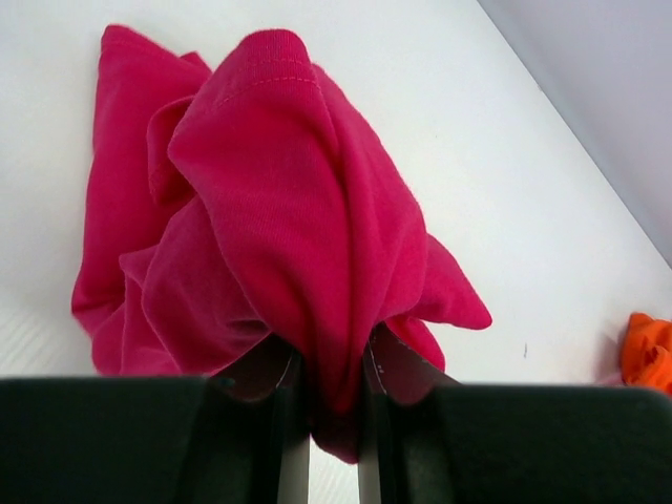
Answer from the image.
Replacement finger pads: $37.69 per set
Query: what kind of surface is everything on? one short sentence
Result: It's a plain white, flat surface.
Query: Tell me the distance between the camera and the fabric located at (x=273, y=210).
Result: 11 cm.
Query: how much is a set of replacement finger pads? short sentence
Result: A set costs $37.69.
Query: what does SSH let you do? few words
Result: Log in to remote machines securely
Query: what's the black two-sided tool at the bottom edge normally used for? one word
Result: Gripping
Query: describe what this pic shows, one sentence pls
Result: A black gripper is pinching a bunched-up, deep pink piece of cloth over a white surface, with something orange partly visible at the right edge.
